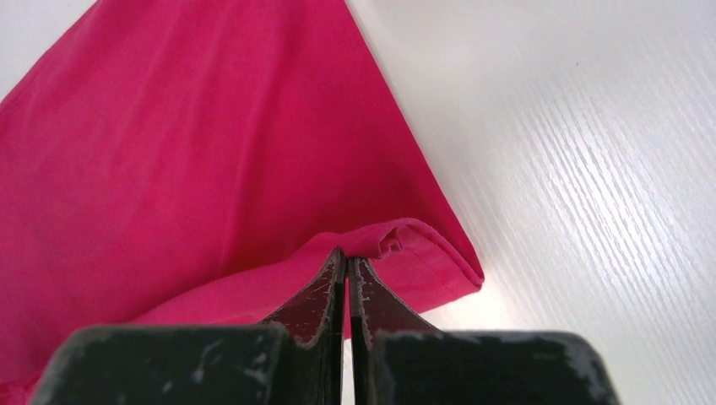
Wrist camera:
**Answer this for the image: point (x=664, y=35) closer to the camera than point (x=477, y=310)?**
Yes

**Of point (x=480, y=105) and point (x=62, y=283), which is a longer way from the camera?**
Point (x=62, y=283)

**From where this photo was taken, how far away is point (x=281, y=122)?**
Approximately 24.5 centimeters

